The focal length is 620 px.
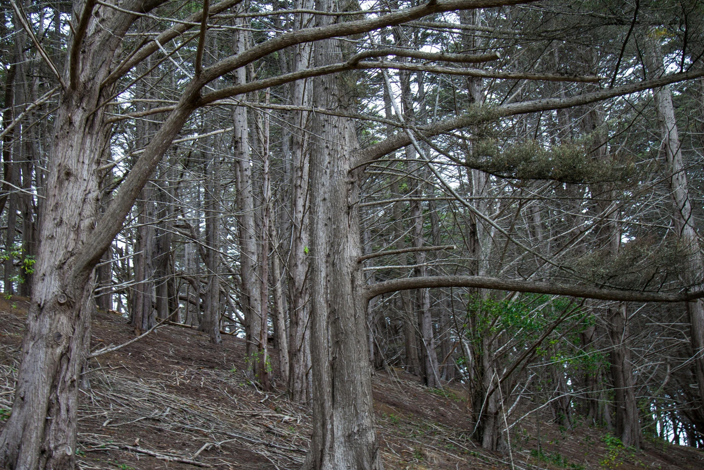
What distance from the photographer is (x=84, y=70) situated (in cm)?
469

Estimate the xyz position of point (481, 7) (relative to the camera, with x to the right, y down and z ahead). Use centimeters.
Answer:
(80, -140, 387)

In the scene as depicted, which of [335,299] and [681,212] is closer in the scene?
[335,299]

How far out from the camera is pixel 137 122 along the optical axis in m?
12.0

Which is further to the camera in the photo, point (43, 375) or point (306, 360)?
point (306, 360)

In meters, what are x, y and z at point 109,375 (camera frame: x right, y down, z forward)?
(-3.36, 1.94, 8.43)

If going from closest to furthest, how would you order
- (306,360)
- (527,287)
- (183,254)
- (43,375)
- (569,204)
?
(43,375) → (527,287) → (306,360) → (569,204) → (183,254)

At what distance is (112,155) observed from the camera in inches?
541

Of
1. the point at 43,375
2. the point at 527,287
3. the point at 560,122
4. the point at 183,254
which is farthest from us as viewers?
the point at 183,254

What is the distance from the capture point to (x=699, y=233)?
14111mm

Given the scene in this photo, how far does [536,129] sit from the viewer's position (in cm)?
1004

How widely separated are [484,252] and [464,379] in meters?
3.74

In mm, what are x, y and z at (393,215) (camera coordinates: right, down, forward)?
(1182, -562, 17930)

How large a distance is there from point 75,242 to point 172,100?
1898 millimetres

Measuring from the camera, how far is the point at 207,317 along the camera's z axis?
1594 centimetres

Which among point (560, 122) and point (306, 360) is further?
point (560, 122)

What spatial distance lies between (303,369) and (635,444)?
1053cm

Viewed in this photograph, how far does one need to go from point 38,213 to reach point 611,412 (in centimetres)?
1864

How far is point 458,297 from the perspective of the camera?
15.3 m

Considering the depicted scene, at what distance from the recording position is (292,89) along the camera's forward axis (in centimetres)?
1063

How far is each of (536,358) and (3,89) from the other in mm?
12951

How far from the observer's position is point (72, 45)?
4.30 metres

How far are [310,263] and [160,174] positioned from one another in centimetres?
614
